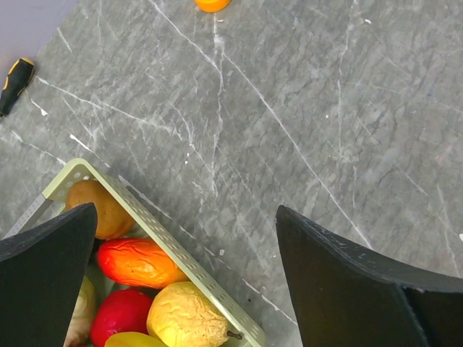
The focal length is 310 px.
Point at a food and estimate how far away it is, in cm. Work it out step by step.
Pixel: (134, 262)
Opposite edges: (141, 286), (144, 238)
Size in pixels = √((144 − 141)² + (286 − 238)²) = 48 px
True size ≈ 5.3 cm
Depth = focal length × true size ÷ size in pixels = 310 × 5.3 ÷ 48 = 34.2 cm
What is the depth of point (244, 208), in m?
0.37
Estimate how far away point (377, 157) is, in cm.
34.0
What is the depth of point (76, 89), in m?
0.48
